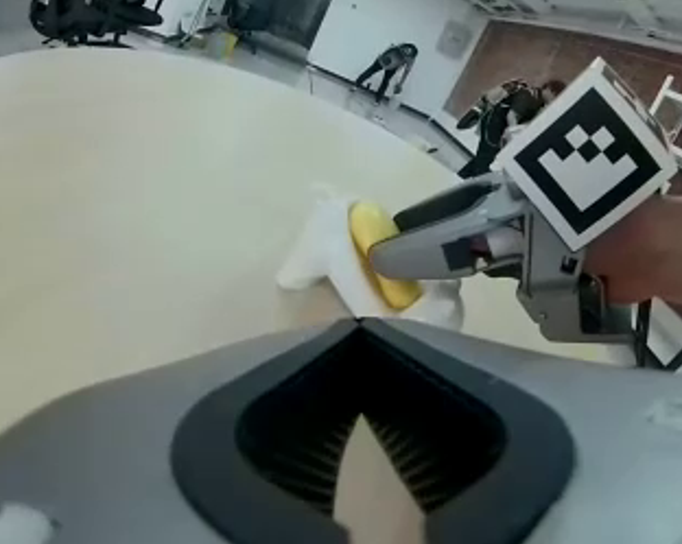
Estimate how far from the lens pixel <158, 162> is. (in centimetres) 32.1 cm from the camera.
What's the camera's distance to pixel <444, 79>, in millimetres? Pixel <444, 79> sits about 4847 mm away.
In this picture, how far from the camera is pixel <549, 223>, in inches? Roughly 6.1 in.
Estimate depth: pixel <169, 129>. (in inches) Maybe 14.9 in.
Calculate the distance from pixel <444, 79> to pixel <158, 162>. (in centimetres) Approximately 586.3 cm.
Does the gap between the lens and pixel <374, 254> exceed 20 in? no
